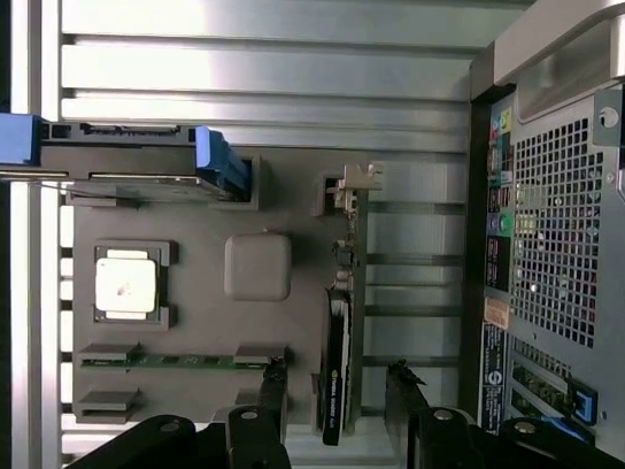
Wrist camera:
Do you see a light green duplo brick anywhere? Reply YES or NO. NO
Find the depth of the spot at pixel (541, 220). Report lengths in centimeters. about 25.8 cm
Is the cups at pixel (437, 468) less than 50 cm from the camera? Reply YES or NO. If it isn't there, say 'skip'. skip
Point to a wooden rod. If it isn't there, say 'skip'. skip
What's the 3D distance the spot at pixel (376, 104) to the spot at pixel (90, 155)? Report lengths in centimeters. about 22.0 cm
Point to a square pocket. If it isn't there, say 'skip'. (126, 285)
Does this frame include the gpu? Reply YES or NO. YES
